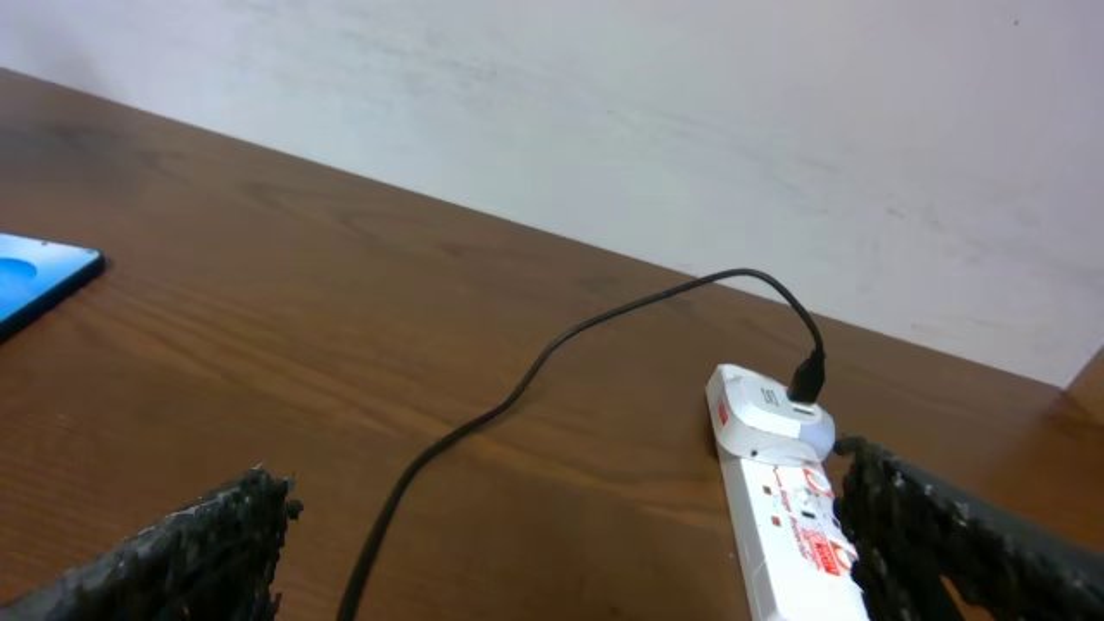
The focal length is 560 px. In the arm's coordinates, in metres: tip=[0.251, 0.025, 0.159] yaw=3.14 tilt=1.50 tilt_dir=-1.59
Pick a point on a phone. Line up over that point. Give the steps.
Phone: pixel (47, 268)
Where the gripper would land: below the image
Gap right in the image: about -0.289 m
Gap up in the image: about 0.249 m
Image right, in the arm's axes = (cos(yaw), sin(yaw)) = (cos(3.14), sin(3.14)) = (-1.000, 0.002)
Image up, in the arm's axes = (-sin(yaw), cos(yaw)) = (-0.002, -1.000)
Move = gap right * image right + gap up * image up = -0.289 * (-1.000, 0.002) + 0.249 * (-0.002, -1.000) = (0.289, -0.250) m
Target = tip + move = (0.251, 0.025) + (0.289, -0.250) = (0.540, -0.225) m
Length of the move = sqrt(0.289^2 + (-0.250)^2) = 0.382 m
Lined up before moving (within 0.02 m)? 0.382 >= 0.02, so no
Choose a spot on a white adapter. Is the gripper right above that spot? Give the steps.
White adapter: pixel (777, 433)
Where the gripper would land: below the image
Gap right in the image: about 0.166 m
Gap up in the image: about 0.188 m
Image right, in the arm's axes = (cos(yaw), sin(yaw)) = (cos(3.14), sin(3.14)) = (-1.000, 0.002)
Image up, in the arm's axes = (-sin(yaw), cos(yaw)) = (-0.002, -1.000)
Move = gap right * image right + gap up * image up = 0.166 * (-1.000, 0.002) + 0.188 * (-0.002, -1.000) = (-0.166, -0.188) m
Target = tip + move = (0.251, 0.025) + (-0.166, -0.188) = (0.085, -0.163) m
Length of the move = sqrt((-0.166)^2 + (-0.188)^2) = 0.251 m
Lined up (within 0.02 m)? 0.251 >= 0.02, so no
